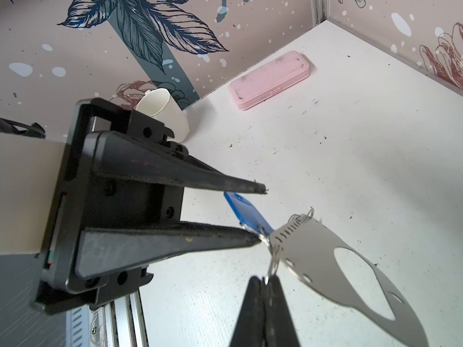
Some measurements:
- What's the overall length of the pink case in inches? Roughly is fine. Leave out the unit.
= 8
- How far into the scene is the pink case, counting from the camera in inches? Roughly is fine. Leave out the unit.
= 24
